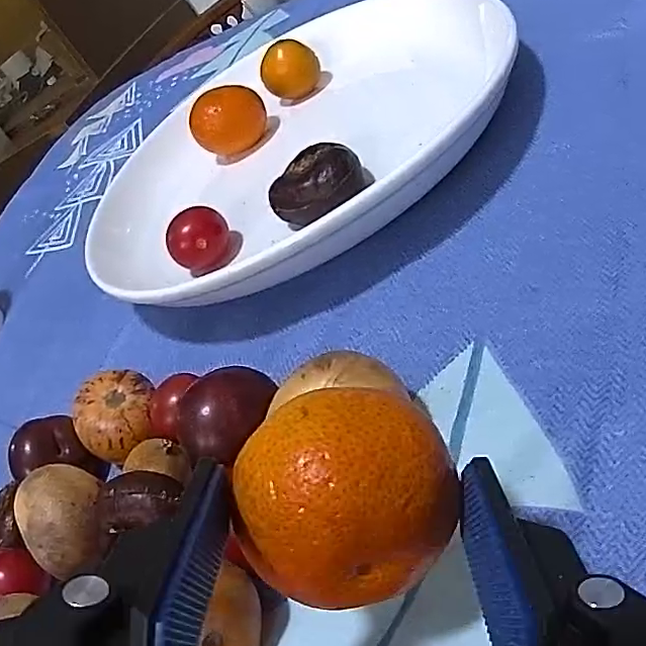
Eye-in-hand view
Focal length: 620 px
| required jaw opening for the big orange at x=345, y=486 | 42 millimetres |
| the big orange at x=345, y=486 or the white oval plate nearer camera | the big orange |
